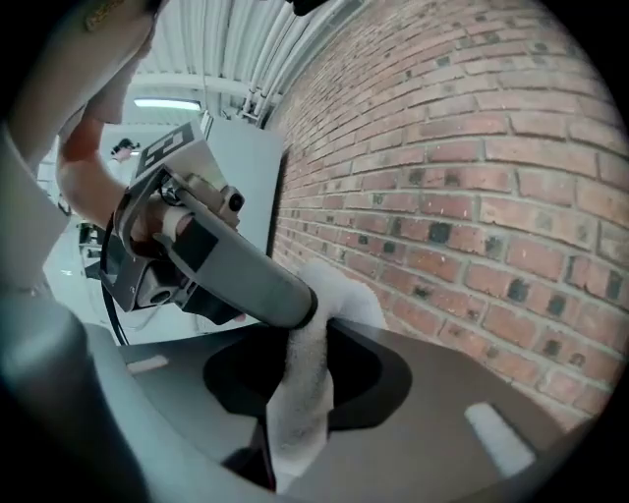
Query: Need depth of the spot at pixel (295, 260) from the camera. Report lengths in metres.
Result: Looks like 0.776 metres.
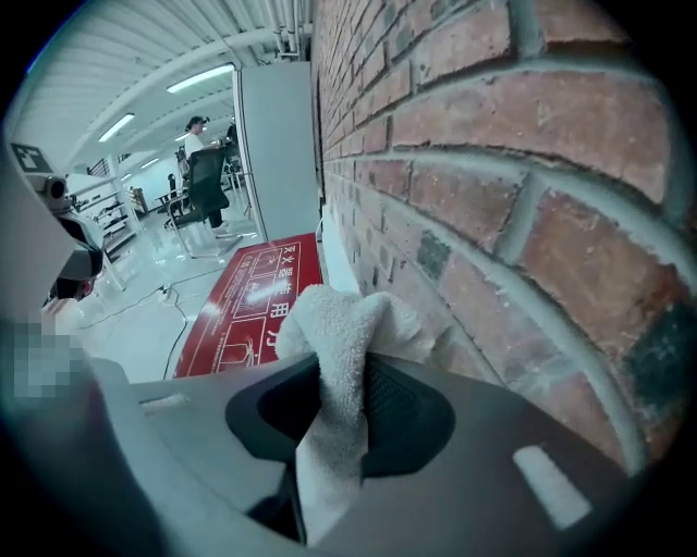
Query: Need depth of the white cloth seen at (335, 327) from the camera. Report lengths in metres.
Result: Looks like 0.095 metres.
